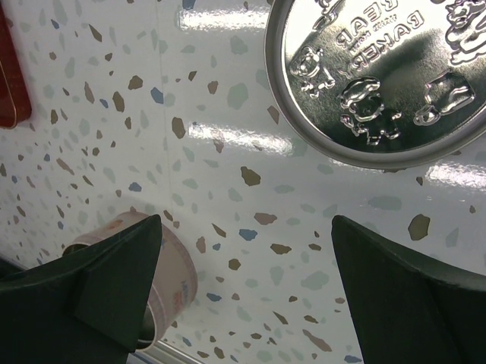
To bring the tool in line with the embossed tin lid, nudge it right.
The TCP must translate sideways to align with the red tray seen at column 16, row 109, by 257 millimeters to the left.
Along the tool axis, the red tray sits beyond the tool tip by 193 millimeters.
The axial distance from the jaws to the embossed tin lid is 81 millimeters.
